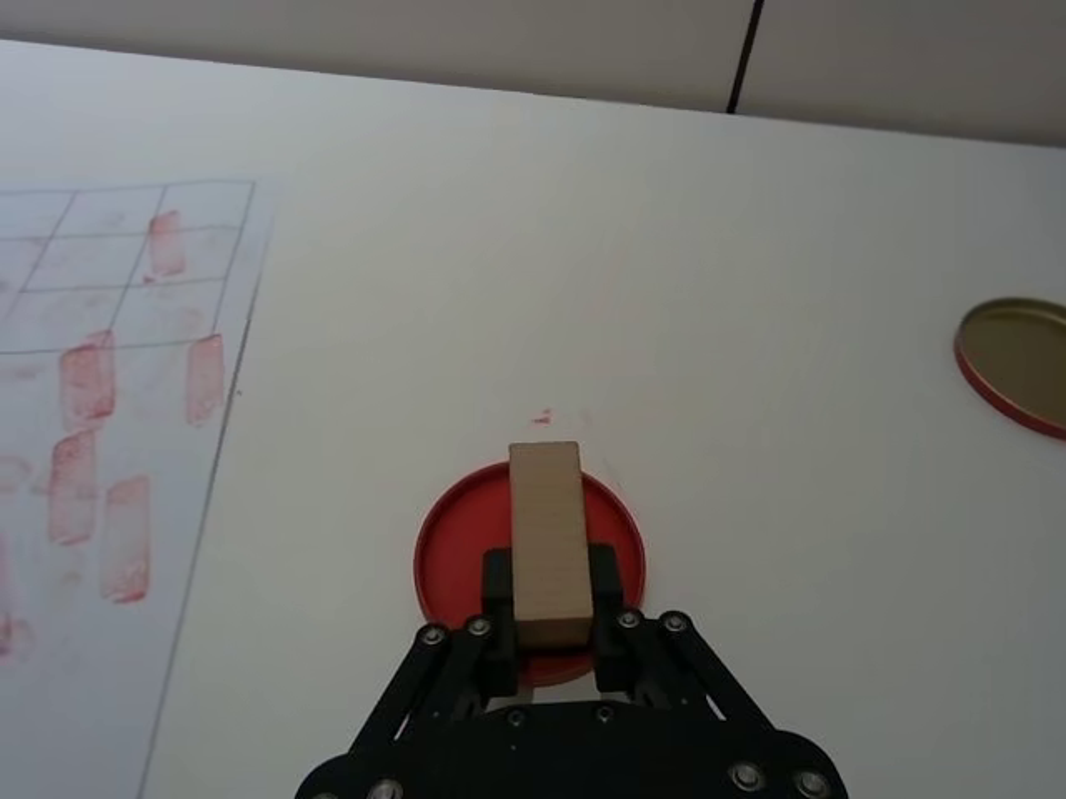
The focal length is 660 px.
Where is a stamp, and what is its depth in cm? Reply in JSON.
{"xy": [547, 535], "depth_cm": 16.3}
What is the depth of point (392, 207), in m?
0.285
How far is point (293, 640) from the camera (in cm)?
18.4
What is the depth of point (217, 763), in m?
0.166
